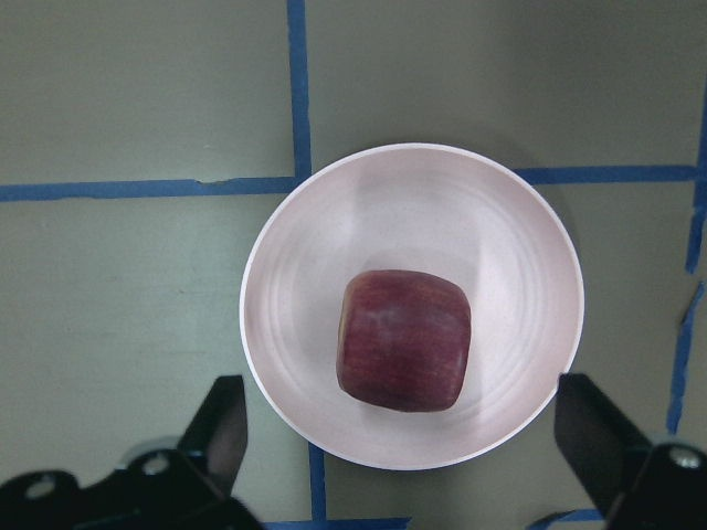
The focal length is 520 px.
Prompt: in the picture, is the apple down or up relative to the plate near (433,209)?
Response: down

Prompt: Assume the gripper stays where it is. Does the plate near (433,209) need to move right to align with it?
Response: no

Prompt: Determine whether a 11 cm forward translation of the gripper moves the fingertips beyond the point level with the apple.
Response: yes

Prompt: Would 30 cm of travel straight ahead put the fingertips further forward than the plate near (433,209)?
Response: yes

